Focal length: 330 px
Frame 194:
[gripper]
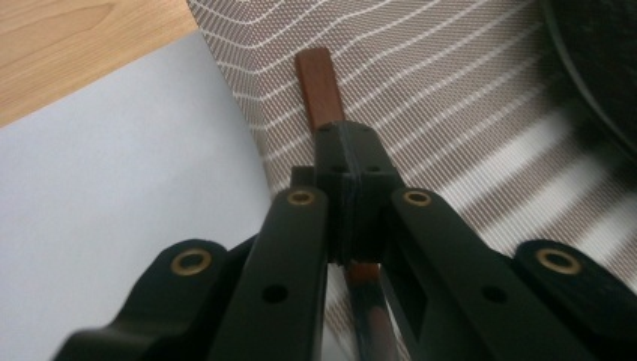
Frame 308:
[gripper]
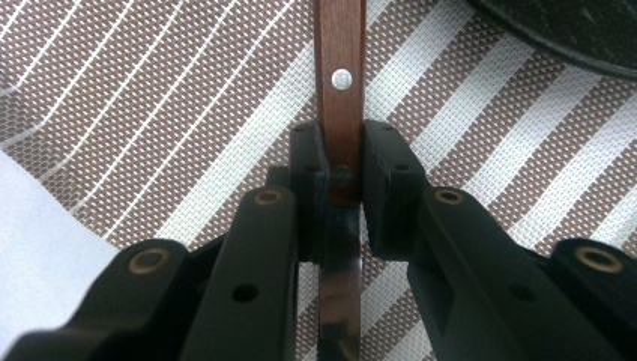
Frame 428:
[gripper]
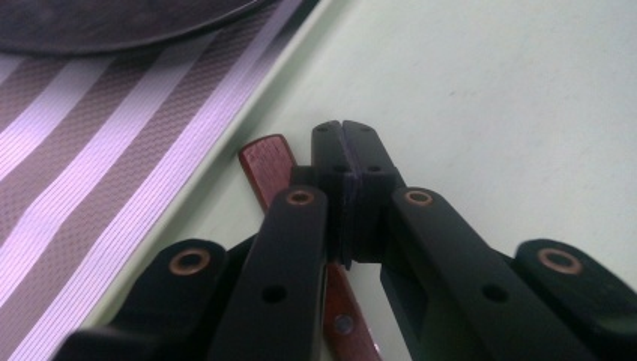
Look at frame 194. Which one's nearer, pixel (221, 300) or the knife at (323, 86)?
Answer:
pixel (221, 300)
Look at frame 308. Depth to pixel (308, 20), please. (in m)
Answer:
approximately 0.099 meters
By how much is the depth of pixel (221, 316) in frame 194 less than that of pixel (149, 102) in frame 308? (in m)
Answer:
0.042 meters
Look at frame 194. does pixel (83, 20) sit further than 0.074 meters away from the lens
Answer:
yes
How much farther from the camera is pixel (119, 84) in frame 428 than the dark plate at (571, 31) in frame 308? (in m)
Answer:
0.030 meters
